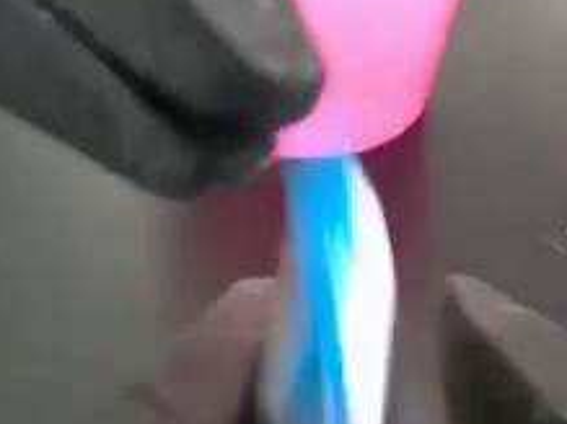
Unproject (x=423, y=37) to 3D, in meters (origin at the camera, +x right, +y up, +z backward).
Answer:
(0.054, 0.067, -0.322)

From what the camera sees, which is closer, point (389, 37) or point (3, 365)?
point (3, 365)

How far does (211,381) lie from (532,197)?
279 millimetres

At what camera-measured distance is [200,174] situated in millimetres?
62

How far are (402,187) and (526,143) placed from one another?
62mm

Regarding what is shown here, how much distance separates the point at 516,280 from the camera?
0.30 metres

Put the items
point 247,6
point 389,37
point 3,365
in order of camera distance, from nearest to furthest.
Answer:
point 247,6 → point 3,365 → point 389,37

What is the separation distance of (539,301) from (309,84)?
25.9cm

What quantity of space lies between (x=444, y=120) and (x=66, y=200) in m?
0.17

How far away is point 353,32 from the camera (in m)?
0.30

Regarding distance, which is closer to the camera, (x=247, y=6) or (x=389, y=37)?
(x=247, y=6)

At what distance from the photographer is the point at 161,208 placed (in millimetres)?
331

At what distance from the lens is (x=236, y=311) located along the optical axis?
0.09 m

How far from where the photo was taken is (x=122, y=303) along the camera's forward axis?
0.30 meters

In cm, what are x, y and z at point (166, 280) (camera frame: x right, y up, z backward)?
(-4.2, -2.4, -30.3)

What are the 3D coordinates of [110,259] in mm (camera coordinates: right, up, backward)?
(-64, -17, -311)

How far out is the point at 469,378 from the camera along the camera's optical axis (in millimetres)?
94

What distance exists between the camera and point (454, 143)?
1.171 feet

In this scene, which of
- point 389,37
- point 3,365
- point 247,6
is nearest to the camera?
point 247,6

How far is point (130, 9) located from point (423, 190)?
0.29 metres

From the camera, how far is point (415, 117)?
363 mm

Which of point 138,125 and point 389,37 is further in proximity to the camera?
point 389,37
